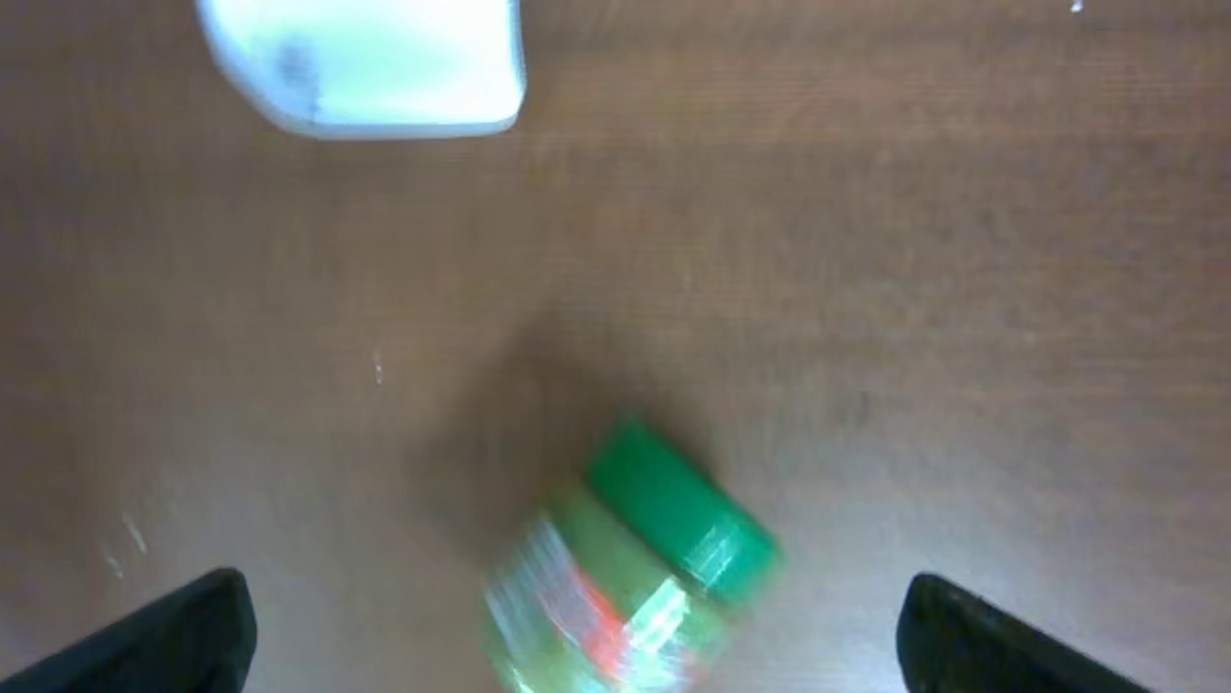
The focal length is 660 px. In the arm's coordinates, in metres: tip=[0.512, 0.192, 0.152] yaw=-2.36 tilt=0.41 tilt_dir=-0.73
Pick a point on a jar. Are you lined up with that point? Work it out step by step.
Jar: at (630, 577)
Where the gripper would land: (585, 448)
Error right in the picture ≈ 0.014 m
Error up in the picture ≈ -0.032 m
Picture right, in the arm's axes = (cos(yaw), sin(yaw)) = (cos(-2.36), sin(-2.36)) = (-0.710, -0.704)
Picture up, in the arm's axes = (-sin(yaw), cos(yaw)) = (0.704, -0.710)
Move = error right * picture right + error up * picture up = 0.014 * (-0.710, -0.704) + (-0.032) * (0.704, -0.710) = (-0.032, 0.013) m
Goal = tip + move = (0.512, 0.192) + (-0.032, 0.013) = (0.480, 0.205) m
Distance to move = sqrt((-0.032)^2 + 0.013^2) = 0.035 m
Lined up (within 0.02 m)? 0.035 >= 0.02, so no
